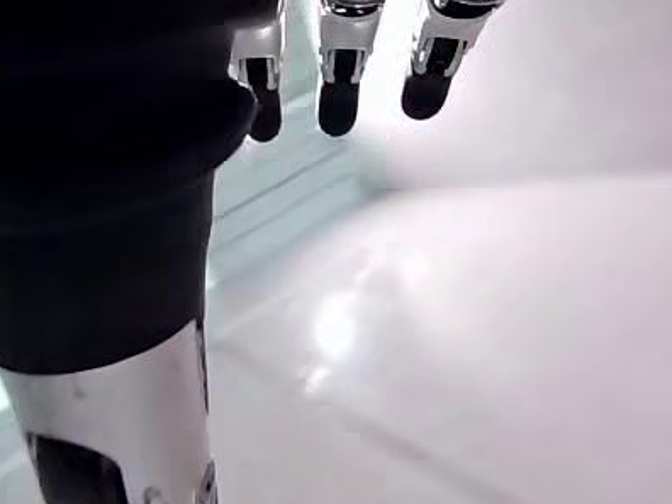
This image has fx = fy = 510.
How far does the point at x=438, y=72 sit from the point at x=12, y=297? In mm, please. 134 mm
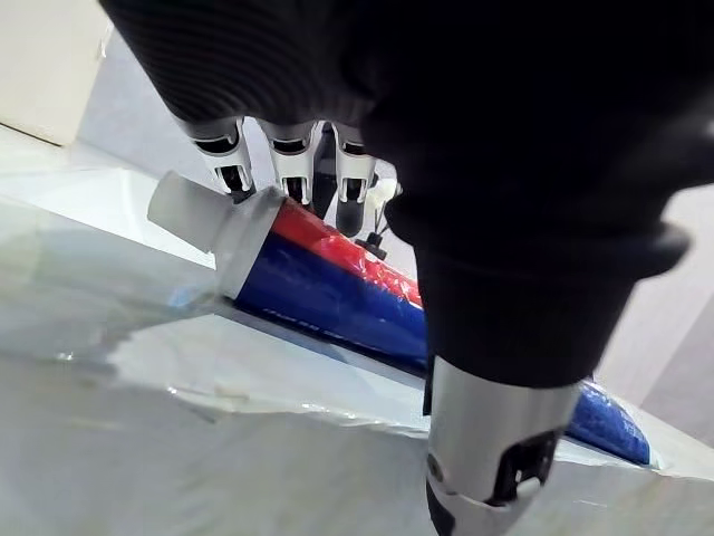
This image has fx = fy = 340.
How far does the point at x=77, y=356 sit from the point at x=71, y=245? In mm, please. 44 mm
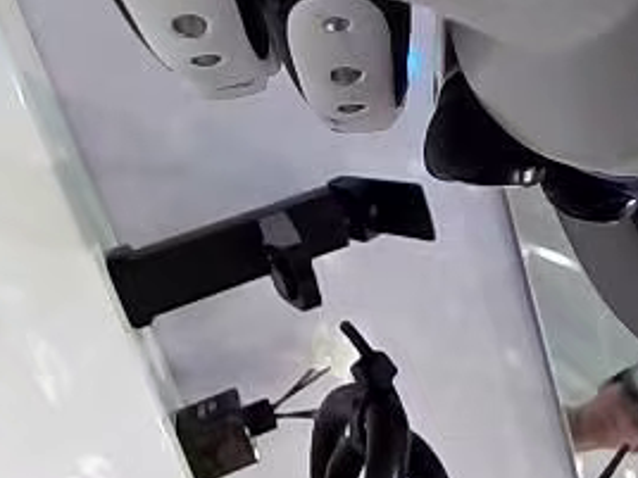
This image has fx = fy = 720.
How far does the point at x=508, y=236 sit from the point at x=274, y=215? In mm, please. 195 mm
